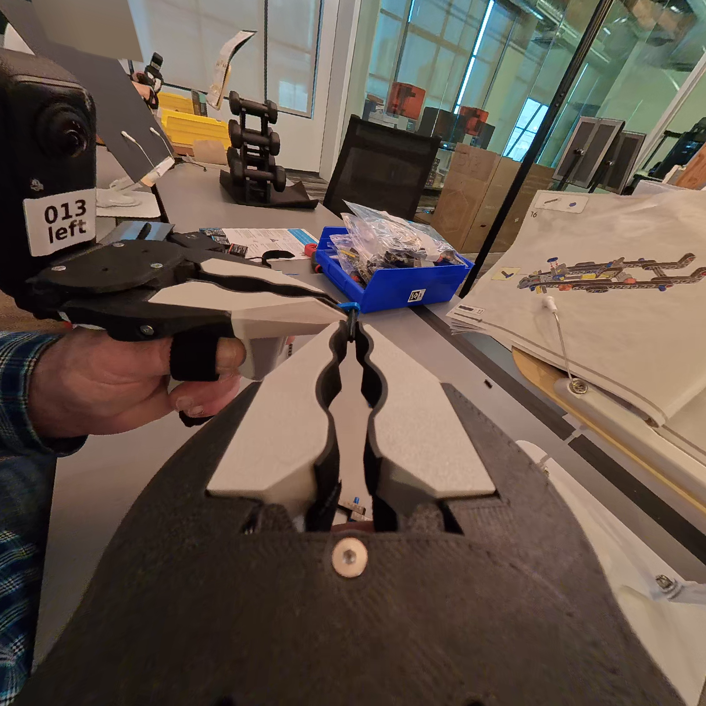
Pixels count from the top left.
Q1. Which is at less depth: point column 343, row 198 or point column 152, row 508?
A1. Point column 152, row 508

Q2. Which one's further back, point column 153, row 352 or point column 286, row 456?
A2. Point column 153, row 352

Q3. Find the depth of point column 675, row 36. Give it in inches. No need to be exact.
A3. 124 in

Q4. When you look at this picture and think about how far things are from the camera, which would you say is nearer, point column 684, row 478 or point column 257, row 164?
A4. Point column 684, row 478

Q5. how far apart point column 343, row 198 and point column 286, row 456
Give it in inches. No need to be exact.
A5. 62 in

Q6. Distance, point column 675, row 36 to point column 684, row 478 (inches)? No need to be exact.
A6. 218 in

